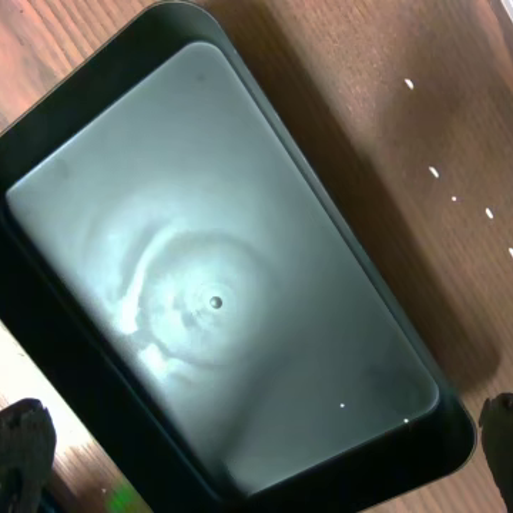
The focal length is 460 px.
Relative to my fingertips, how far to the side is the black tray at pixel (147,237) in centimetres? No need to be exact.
left 7
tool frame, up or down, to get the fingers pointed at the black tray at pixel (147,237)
down
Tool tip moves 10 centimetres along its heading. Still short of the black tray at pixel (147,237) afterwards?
yep
